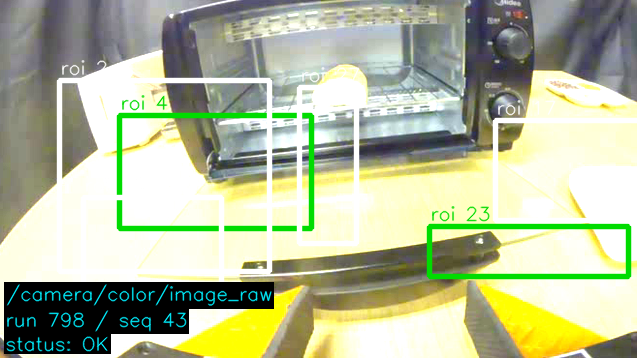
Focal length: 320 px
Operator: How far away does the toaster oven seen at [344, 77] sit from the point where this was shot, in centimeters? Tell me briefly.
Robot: About 29.0cm.
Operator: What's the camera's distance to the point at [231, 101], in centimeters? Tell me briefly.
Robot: Close to 33.2cm.
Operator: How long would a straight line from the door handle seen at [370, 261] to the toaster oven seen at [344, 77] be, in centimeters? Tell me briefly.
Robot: I'd say 20.6cm.
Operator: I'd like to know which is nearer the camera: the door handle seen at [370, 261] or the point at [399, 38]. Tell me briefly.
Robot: That's the door handle seen at [370, 261].
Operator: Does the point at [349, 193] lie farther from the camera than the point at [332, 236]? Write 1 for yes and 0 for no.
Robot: 1
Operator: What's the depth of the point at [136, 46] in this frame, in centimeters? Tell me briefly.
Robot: I'd say 75.8cm.
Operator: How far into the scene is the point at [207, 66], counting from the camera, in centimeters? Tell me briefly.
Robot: Approximately 26.5cm.
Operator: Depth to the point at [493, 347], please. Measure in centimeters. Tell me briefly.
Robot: The point at [493, 347] sits about 9.0cm away.
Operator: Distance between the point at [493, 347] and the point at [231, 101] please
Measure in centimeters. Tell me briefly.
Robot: It's about 33.6cm.
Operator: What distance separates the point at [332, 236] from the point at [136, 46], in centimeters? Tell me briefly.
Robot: Around 90.9cm.
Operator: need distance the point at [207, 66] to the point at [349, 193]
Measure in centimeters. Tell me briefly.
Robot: About 19.8cm apart.
